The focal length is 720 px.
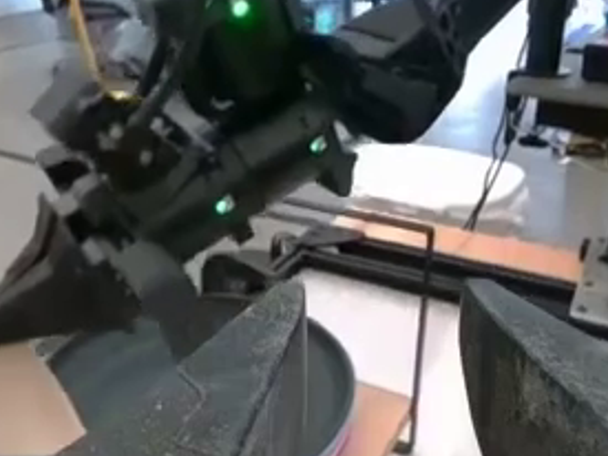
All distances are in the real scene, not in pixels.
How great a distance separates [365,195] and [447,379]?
769mm

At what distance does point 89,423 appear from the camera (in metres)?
0.446

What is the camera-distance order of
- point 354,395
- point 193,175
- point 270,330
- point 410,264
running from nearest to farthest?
1. point 270,330
2. point 193,175
3. point 354,395
4. point 410,264

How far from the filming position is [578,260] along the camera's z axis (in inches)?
30.08

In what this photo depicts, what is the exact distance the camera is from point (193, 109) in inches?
13.79

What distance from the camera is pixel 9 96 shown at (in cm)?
412.2

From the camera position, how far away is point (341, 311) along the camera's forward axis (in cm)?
69.2

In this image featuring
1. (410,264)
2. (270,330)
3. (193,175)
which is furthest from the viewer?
(410,264)

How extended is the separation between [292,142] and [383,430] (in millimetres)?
222

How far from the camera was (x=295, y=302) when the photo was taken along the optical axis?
0.097m

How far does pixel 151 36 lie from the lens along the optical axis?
327 millimetres

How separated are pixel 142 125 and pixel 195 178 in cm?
3.9

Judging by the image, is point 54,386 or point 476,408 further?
point 54,386

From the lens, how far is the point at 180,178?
343mm

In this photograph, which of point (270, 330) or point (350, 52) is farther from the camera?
point (350, 52)

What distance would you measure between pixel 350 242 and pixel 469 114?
297.0 cm

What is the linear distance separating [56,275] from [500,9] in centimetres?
28.0

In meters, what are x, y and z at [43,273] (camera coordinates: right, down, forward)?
(-0.125, 0.021, 0.347)

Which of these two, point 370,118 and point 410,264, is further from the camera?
point 410,264

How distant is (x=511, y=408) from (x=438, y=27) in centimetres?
32.1

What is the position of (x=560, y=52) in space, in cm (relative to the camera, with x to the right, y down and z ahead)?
(36.1, -24.8, 98.5)

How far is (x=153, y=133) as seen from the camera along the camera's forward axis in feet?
1.074

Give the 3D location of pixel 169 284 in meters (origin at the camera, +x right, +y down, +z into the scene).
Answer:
(-0.059, 0.024, 0.317)
